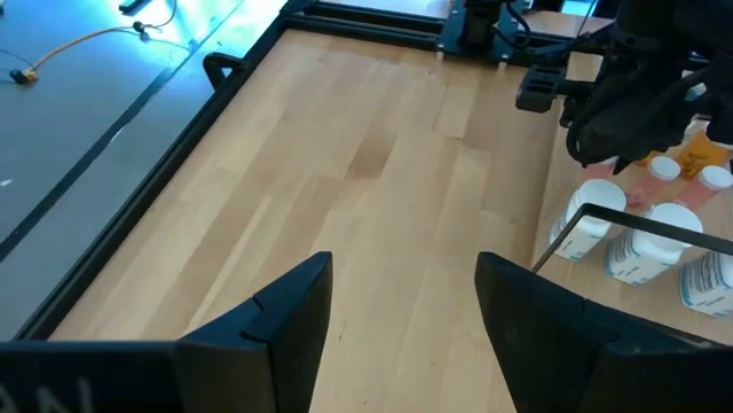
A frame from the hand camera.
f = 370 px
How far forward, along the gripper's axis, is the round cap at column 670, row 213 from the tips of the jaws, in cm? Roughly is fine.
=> 20 cm.
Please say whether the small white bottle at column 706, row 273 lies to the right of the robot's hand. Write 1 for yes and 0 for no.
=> 1
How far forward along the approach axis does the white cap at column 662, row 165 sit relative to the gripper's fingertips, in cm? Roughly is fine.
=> Roughly 27 cm ahead of the tips.
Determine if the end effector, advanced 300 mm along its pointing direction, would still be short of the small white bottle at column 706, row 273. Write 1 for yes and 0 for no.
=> 0
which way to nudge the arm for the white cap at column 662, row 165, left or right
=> The answer is right.
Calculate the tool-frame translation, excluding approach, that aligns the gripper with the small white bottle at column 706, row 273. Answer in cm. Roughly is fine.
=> Move the gripper 29 cm to the right and 11 cm down.
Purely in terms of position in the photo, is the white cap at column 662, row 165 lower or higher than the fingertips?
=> The white cap at column 662, row 165 is higher in the photo.
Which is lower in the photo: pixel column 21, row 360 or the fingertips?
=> In the photo, pixel column 21, row 360 appears lower than the fingertips.
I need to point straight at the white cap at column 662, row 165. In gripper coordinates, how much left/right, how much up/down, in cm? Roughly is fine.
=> The sideways and vertical offset from the gripper's axis to the white cap at column 662, row 165 is 29 cm to the right and 3 cm down.
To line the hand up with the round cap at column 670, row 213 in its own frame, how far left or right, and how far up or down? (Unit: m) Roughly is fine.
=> Aligning the claw with the round cap at column 670, row 213 in gripper coordinates takes 0.25 m to the right and 0.06 m down.
